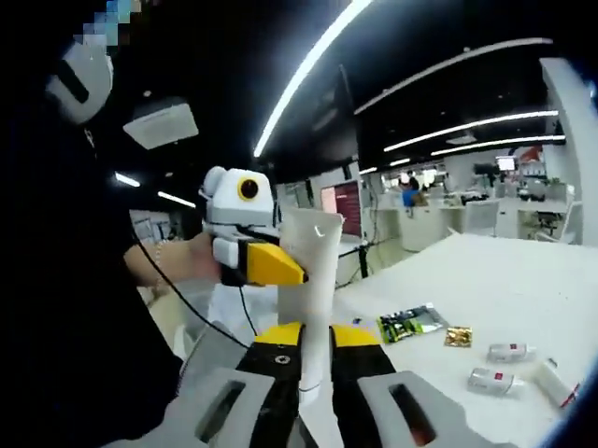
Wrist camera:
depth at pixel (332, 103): 60 centimeters
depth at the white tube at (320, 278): 12 centimeters
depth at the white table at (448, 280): 53 centimeters
